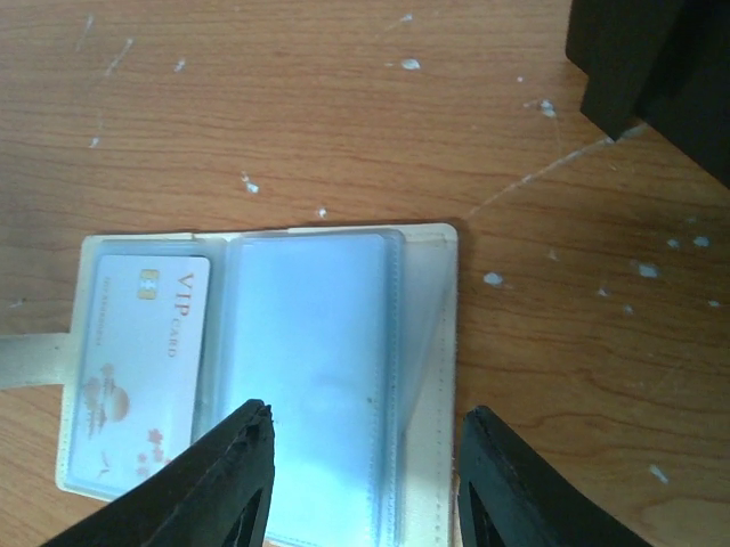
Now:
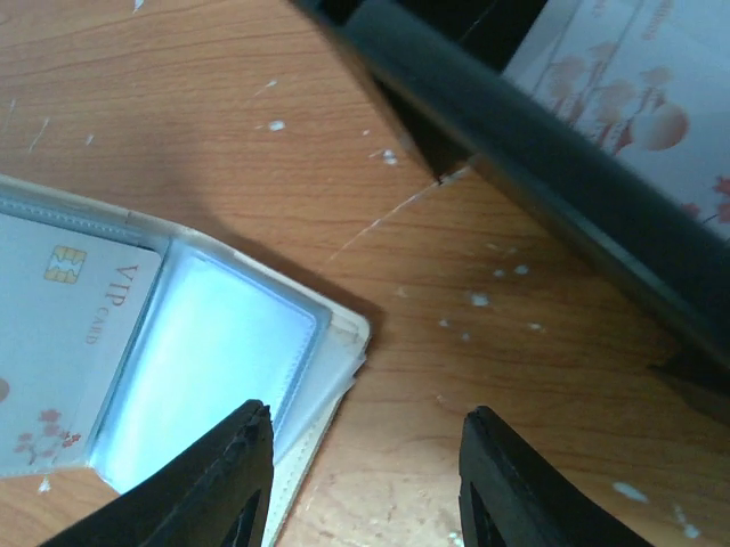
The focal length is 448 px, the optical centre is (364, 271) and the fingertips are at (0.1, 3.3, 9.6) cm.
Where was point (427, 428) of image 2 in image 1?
[574, 404]
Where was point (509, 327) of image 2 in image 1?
[681, 302]
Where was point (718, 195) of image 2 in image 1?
out of view
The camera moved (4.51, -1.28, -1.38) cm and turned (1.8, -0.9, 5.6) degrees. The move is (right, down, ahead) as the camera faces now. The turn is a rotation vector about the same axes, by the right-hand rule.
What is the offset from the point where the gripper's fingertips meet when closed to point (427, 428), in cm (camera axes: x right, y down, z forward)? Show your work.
In image 1: (574, 404)
Lens distortion: small
Corrected for the turn = (574, 404) rotated by (-1.8, 0.9, -5.6) degrees = (598, 399)
Parallax in x = 598 − 427 = 171 px
Pixels from centre = 598 − 364 = 234 px
Depth = (focal length × move right − pixels from centre × move ahead) / parallax = (448 × 4.51 − 234 × (-1.38)) / 171 = (2020.48 − (-322.92)) / 171 = 2343.4 / 171 = 13.7 cm
Right of the camera = (x − centre x) × depth / focal length = (427 − 364) × 13.7 / 448 = 1.9 cm
Down from the camera = (y − centre y) × depth / focal length = (428 − 271) × 13.7 / 448 = 4.8 cm
From the fingertips = (right, down, depth) − fingertips = (1.9, 4.8, 13.7) − (0.1, 3.3, 9.6) = (1.8, 1.5, 4.1) cm
Between the fingers? no
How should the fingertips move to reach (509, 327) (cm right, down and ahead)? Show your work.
In image 1: (681, 302)
Lens distortion: small
Corrected for the turn = (681, 302) rotated by (-1.8, 0.9, -5.6) degrees = (694, 285)
Parallax in x = 694 − 509 = 185 px
Pixels from centre = 694 − 364 = 330 px
Depth = (focal length × move right − pixels from centre × move ahead) / parallax = (448 × 4.51 − 330 × (-1.38)) / 185 = (2020.48 − (-455.4)) / 185 = 2475.88 / 185 = 13.4 cm
Right of the camera = (x − centre x) × depth / focal length = (509 − 364) × 13.4 / 448 = 4.3 cm
Down from the camera = (y − centre y) × depth / focal length = (327 − 271) × 13.4 / 448 = 1.7 cm
From the fingertips = (right, down, depth) − fingertips = (4.3, 1.7, 13.4) − (0.1, 3.3, 9.6) = (4.2, -1.6, 3.8) cm
Between the fingers? no
